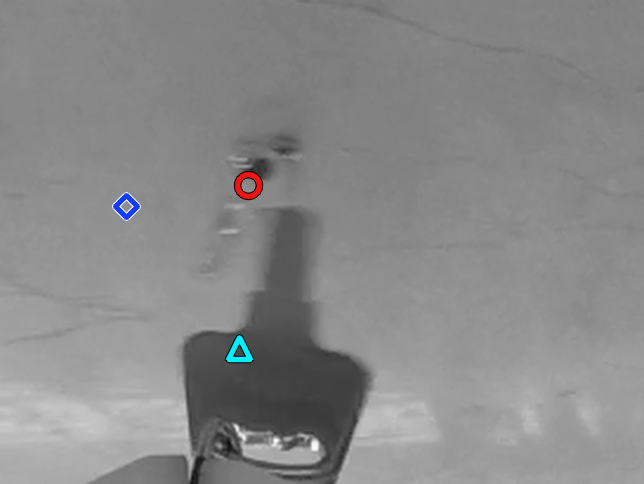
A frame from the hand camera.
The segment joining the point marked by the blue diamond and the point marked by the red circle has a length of 2.9 cm.
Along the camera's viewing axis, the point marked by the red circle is 20.9 cm out.
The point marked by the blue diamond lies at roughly 21.1 cm from the camera.
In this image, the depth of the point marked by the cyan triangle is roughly 21.8 cm.
